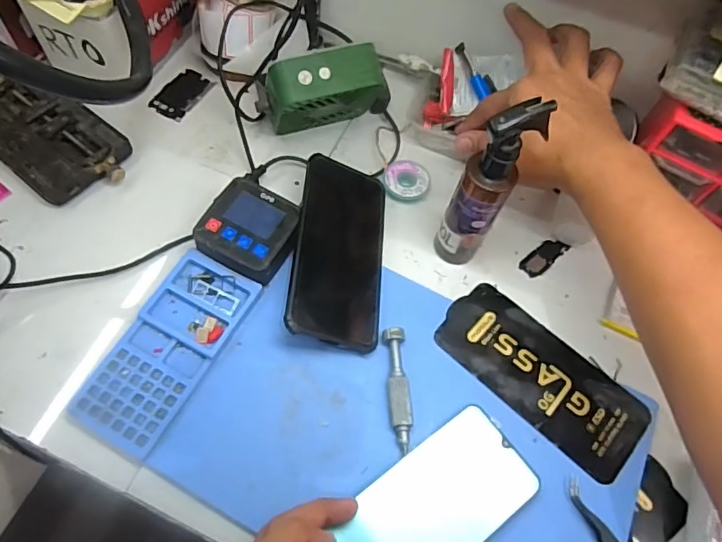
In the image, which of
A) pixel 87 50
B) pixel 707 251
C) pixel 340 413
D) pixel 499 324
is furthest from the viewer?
pixel 87 50

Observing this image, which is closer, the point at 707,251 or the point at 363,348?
the point at 707,251

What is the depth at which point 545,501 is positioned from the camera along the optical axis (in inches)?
14.39

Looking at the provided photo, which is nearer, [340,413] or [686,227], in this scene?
[686,227]

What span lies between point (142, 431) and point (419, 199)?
301mm

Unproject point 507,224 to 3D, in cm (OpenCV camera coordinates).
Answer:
(13.5, -4.3, 48.9)

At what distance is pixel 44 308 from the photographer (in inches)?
16.27

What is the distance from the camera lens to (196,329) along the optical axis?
0.40m

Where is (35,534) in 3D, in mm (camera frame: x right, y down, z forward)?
(-608, 490, 962)

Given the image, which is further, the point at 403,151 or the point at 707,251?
the point at 403,151

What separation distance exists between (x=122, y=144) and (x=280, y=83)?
0.16 m

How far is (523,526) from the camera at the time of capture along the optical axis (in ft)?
1.18

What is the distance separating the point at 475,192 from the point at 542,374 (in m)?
0.15

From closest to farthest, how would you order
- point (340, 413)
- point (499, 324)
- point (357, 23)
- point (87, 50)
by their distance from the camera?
point (340, 413) → point (499, 324) → point (87, 50) → point (357, 23)

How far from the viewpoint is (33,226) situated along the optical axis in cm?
43.9

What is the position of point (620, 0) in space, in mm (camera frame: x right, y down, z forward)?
(230, -241, 467)

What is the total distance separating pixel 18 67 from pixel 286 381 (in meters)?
0.28

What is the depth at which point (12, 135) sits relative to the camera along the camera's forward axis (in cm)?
46.7

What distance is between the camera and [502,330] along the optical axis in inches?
16.77

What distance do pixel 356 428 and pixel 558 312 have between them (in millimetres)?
200

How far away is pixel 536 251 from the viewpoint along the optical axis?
0.47 meters

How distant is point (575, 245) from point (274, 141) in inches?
11.65

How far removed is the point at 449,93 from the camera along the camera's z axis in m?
0.49
